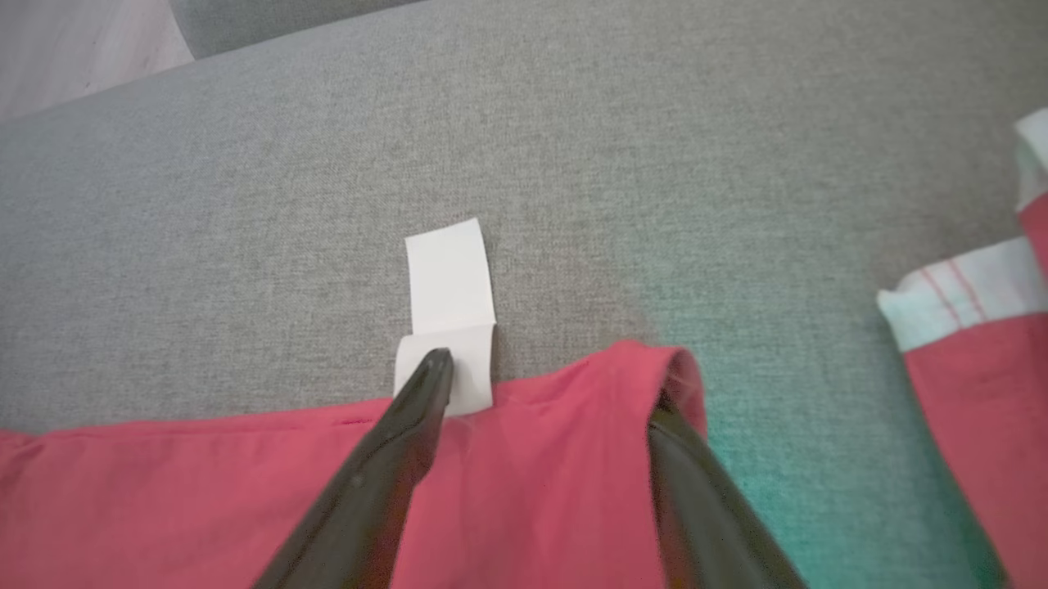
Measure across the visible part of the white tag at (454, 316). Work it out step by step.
True size ~ 2.7 cm
Edge pixels: (410, 314), (496, 318)
Size in pixels = sqrt((496 - 410)**2 + (318 - 314)**2) = 86 px
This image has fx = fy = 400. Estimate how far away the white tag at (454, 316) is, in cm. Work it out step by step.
Depth = focal length * true size / size in pixels = 400 * 2.7 / 86 = 12.6 cm
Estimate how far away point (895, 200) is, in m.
0.11
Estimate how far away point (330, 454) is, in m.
0.11
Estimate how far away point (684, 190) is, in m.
0.12
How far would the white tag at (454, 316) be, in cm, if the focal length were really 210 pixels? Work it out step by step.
Depth = focal length * true size / size in pixels = 210 * 2.7 / 86 = 6.6 cm
